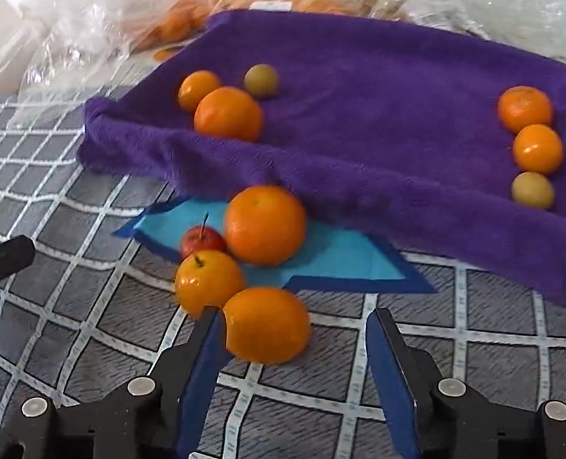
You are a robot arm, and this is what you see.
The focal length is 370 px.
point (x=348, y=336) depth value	15 centimetres
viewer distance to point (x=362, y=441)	12 centimetres
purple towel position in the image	(x=377, y=125)
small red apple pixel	(x=200, y=240)
